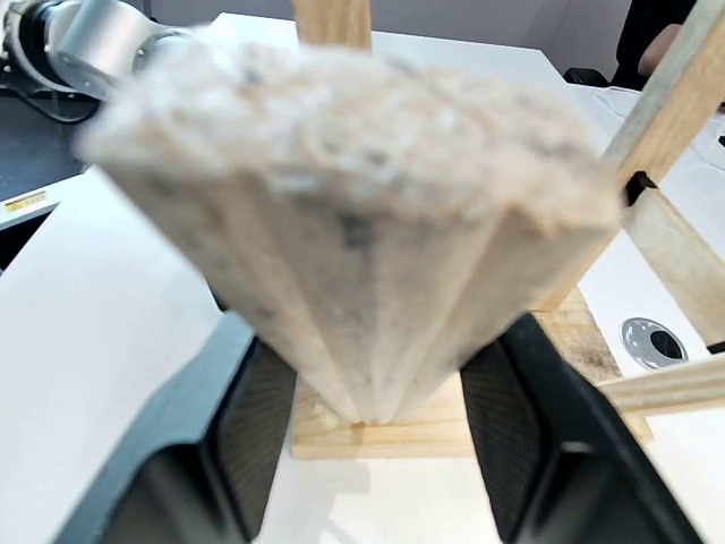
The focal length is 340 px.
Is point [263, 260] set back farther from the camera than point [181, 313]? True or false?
False
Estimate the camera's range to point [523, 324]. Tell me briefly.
Maybe 6.9 cm.
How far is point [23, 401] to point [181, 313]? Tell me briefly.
Roughly 10.8 cm.
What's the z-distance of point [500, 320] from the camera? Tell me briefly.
The depth is 6.0 cm.
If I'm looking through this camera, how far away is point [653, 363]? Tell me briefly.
The depth is 26.8 cm.
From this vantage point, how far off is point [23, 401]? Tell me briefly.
22.1 cm from the camera.
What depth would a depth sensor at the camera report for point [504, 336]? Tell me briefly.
Somewhere near 6.7 cm.
